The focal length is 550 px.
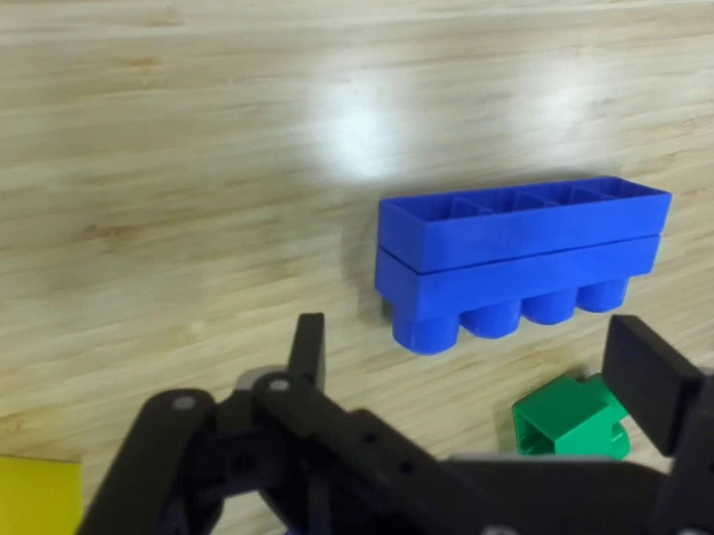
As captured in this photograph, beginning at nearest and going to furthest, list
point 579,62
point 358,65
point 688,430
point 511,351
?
point 688,430, point 358,65, point 579,62, point 511,351

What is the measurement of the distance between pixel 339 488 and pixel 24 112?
13.1cm

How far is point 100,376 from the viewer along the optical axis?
18.9cm

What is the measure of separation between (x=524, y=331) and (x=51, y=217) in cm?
22.2

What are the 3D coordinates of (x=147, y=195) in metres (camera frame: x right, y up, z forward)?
(-0.065, 0.022, 0.172)

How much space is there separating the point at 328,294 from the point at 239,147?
0.227 ft

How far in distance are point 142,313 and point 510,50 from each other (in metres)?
0.170

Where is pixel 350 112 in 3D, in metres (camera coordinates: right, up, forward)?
(-0.002, 0.055, 0.195)

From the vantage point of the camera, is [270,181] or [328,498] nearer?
[328,498]

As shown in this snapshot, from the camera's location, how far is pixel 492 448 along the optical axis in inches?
12.42

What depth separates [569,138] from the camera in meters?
0.248

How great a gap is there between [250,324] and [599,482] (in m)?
0.143

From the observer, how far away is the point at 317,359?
0.131m

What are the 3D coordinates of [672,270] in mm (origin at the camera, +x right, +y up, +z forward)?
(193, -2, 329)

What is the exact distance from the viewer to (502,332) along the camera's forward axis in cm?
23.0

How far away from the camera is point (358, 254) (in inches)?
8.59

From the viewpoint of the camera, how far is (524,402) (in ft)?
1.002

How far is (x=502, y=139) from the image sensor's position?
0.231 m

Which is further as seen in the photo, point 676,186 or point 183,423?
point 676,186

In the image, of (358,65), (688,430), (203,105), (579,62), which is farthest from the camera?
(579,62)

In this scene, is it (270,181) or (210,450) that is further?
(270,181)

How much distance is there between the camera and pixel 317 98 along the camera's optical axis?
0.612 ft

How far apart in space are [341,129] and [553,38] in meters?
0.101
